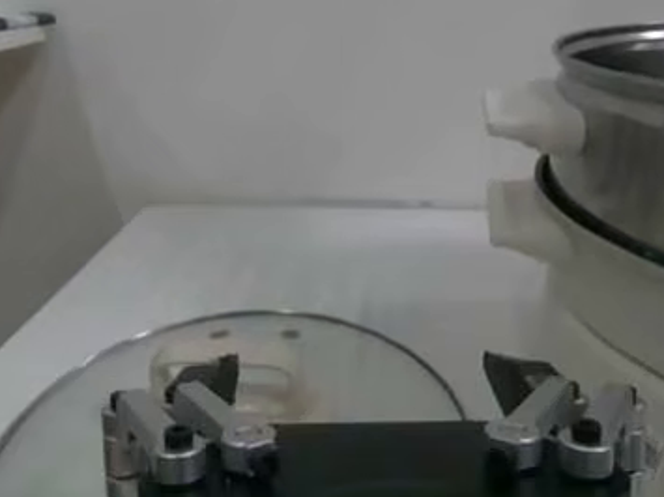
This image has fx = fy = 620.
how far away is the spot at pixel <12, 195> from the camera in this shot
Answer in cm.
approximately 76.0 cm
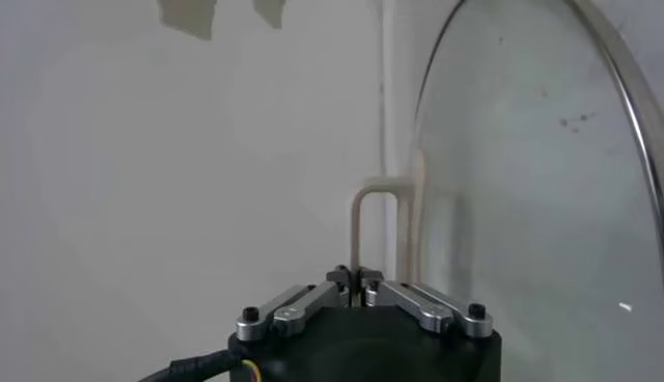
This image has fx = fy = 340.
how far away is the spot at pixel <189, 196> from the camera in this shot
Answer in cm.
approximately 61.1 cm
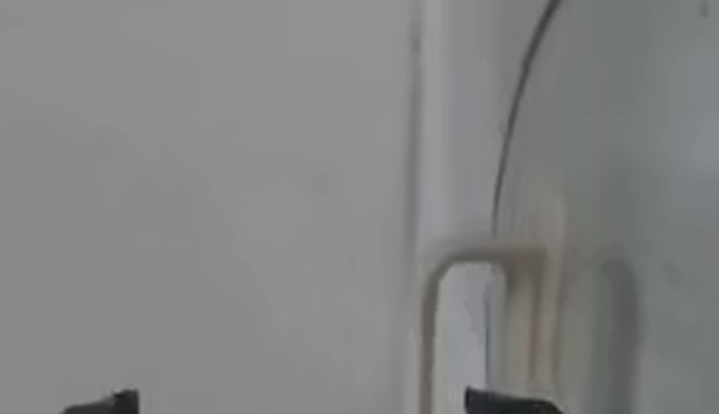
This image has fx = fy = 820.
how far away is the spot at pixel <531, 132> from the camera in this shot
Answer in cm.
approximately 35.4 cm
